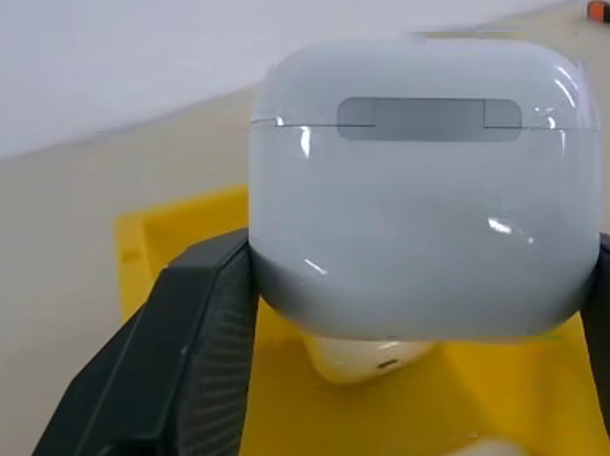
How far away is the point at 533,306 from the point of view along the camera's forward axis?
0.09 meters

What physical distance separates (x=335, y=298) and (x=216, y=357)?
2.1 cm

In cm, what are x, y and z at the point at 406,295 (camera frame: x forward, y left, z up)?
(8.8, -1.4, -1.0)

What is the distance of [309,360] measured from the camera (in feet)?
0.86

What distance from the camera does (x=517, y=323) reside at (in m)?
0.09

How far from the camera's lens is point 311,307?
0.09 metres

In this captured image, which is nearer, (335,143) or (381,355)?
(335,143)

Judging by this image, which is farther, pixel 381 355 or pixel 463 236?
pixel 381 355

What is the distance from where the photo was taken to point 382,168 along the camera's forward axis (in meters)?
0.09

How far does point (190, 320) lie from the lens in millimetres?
73

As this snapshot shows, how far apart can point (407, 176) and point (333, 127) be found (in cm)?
1.3

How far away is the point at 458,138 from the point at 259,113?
1.16 inches

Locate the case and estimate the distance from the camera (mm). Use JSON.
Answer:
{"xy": [422, 187], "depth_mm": 87}

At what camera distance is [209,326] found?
0.08 m

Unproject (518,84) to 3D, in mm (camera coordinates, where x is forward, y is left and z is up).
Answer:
(84, -30, 20)

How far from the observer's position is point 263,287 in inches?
3.79
